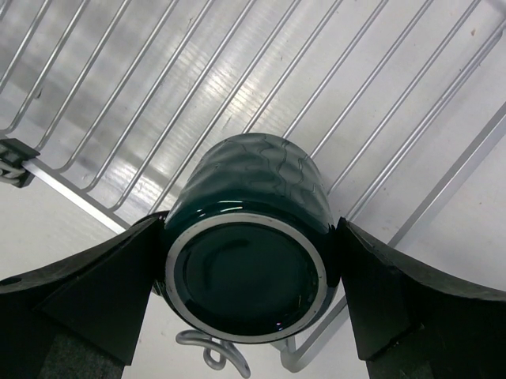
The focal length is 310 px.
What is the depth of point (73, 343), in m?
0.079
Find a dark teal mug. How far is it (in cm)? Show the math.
Location: (251, 274)
Endpoints: (164, 239), (329, 237)
Size in the image = sqrt((329 - 164)^2 + (239 - 237)^2) = 165 px
True size ≈ 6.4 cm
Distance = focal length * true size / size in the image = 310 * 6.4 / 165 = 12.0 cm
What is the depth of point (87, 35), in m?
0.255
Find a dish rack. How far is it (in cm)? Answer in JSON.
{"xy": [122, 88], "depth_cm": 26.0}
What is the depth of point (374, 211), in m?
0.265
